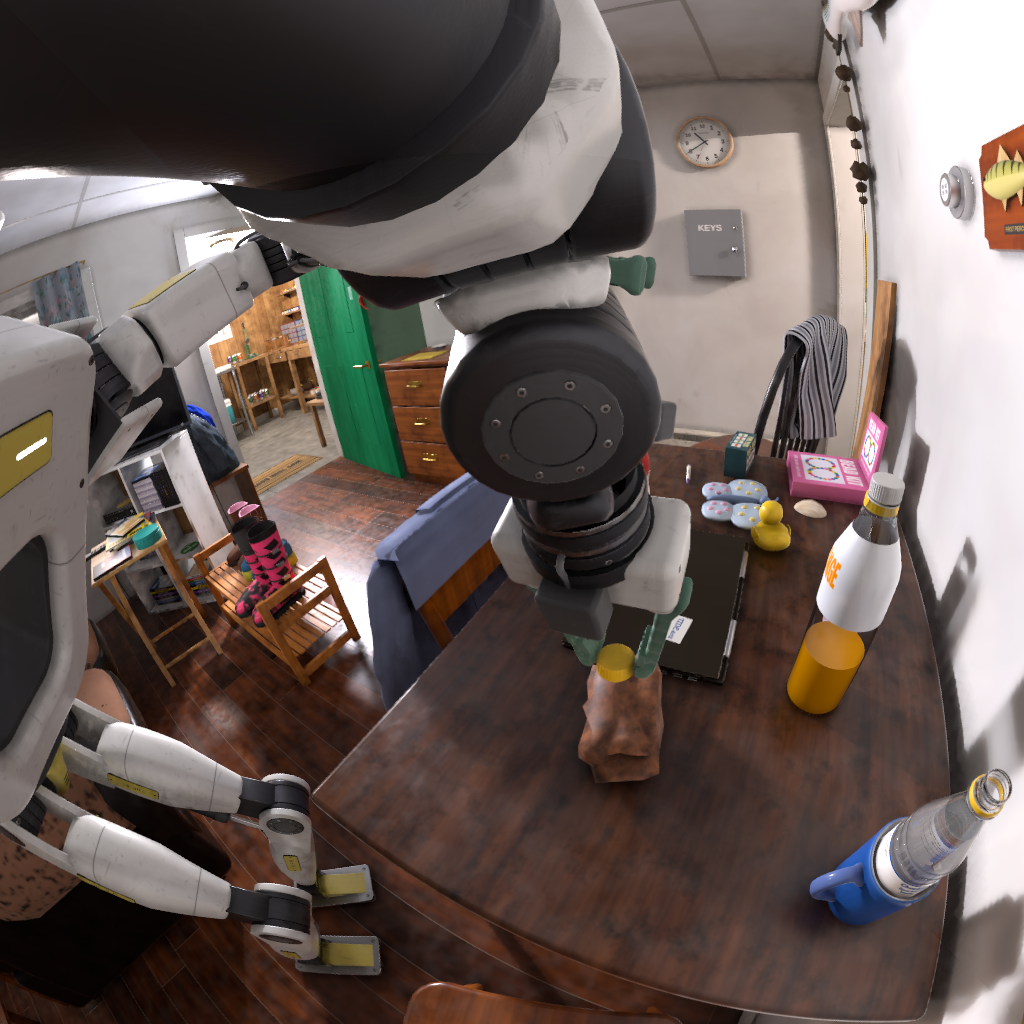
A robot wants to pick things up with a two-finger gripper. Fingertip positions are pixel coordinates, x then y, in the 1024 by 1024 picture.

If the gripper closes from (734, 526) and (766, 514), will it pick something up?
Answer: No

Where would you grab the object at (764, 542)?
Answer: [[750, 523], [791, 524]]

